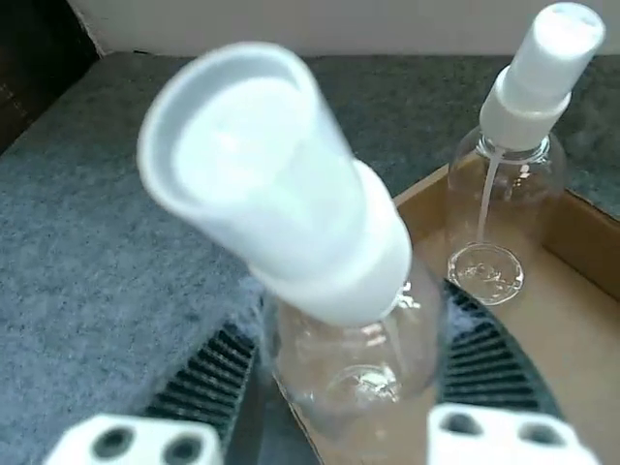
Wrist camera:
Which is closer to where the photo was taken from, point (119, 22) or point (415, 323)?
=> point (415, 323)
If you measured from the camera, how much farther would point (79, 199) be than point (485, 255)? Use centimetres. No need to be exact.
=> 15
How do point (411, 216) and point (534, 403) compare, which is closer to the camera?
=> point (534, 403)
How far is it from point (415, 323) over to point (115, 250)? Use centimetres. No need to be exact.
=> 26
Report the point-to-point distance between point (534, 403) and point (411, 216). Use centimetres. No need to be exact.
=> 16
